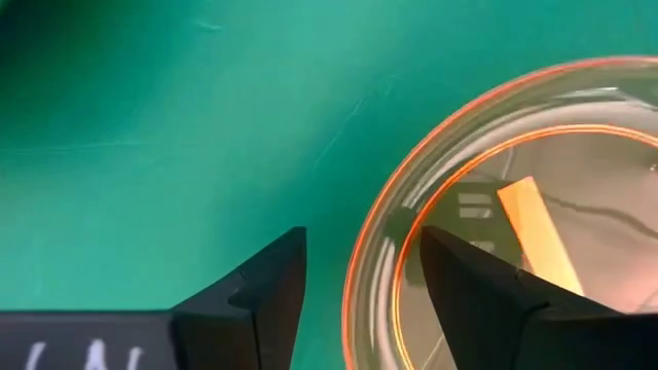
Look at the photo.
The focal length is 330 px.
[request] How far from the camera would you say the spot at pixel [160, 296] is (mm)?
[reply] 114
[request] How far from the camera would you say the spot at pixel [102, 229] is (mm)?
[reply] 111
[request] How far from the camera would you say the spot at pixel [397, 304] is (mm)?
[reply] 118
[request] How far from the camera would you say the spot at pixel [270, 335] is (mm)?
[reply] 71
